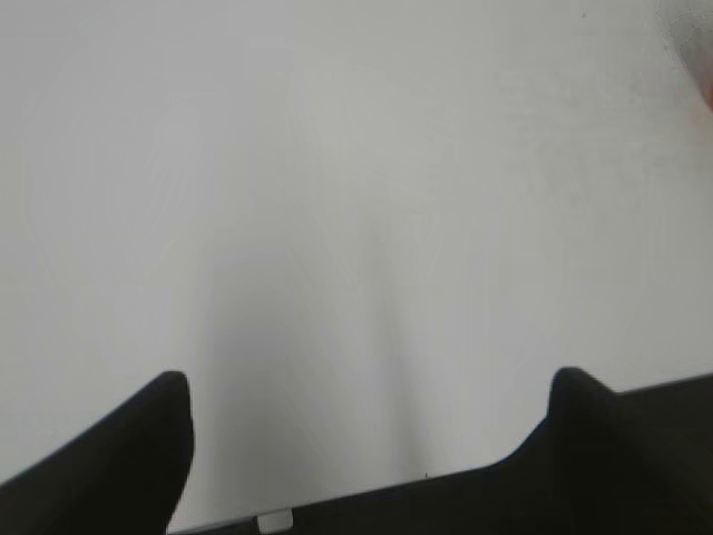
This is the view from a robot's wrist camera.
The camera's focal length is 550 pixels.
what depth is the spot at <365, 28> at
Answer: The spot at <365, 28> sits about 18.0 inches away.
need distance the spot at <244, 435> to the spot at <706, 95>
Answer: I get 15.8 inches.
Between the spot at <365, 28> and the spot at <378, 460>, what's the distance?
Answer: 13.2 inches or so.
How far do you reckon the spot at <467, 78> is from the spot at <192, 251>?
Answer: About 9.7 inches apart.
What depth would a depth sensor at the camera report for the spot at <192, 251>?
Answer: Estimated at 15.4 inches.
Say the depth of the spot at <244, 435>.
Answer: It's about 13.3 inches away.
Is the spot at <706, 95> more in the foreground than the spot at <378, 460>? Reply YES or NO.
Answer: NO.
